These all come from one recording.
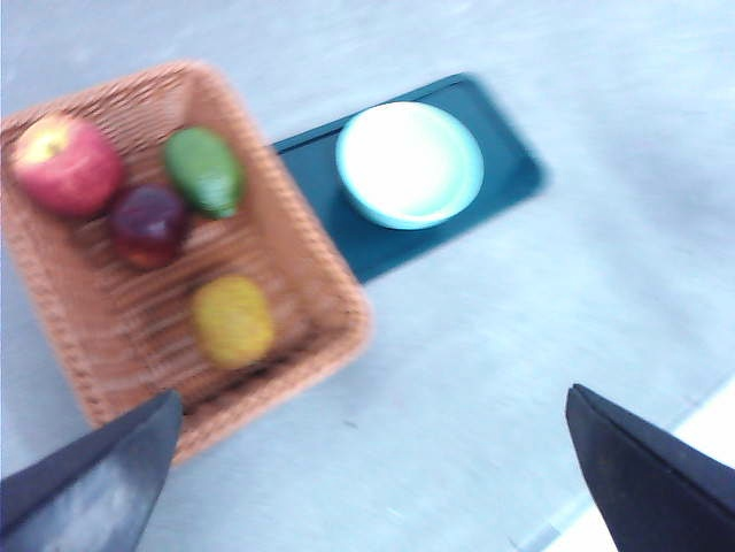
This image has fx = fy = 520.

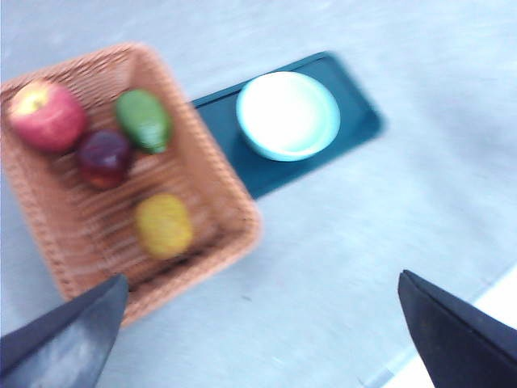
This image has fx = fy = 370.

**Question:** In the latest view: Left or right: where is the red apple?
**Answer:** left

